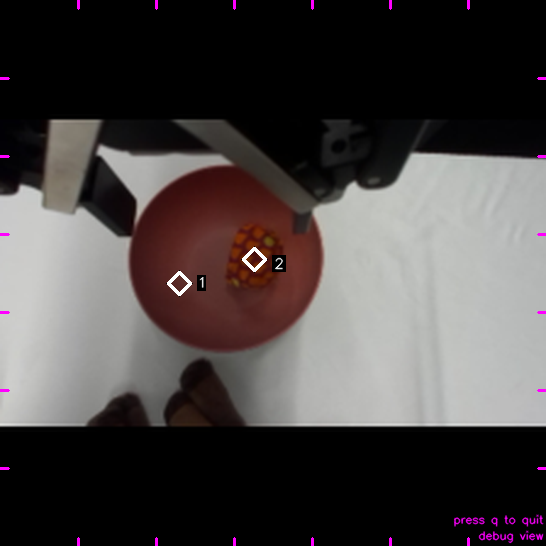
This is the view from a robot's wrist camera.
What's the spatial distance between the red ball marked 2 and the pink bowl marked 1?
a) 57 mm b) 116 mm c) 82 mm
c
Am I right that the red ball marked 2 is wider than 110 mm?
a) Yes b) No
b
